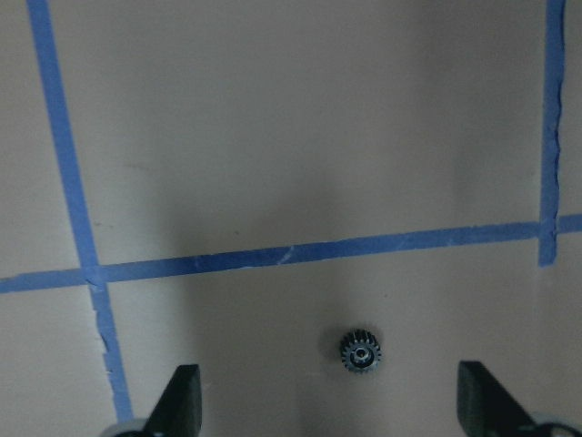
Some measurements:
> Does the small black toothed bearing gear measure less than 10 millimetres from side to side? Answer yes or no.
No
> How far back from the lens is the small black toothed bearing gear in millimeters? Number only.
234
